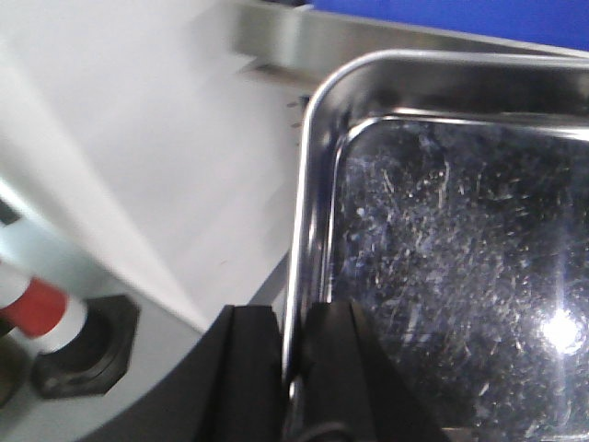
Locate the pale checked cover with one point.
Not in this picture.
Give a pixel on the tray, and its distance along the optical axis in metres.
x=460, y=239, 0.165 meters
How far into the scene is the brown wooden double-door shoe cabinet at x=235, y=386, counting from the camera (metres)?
Not found.
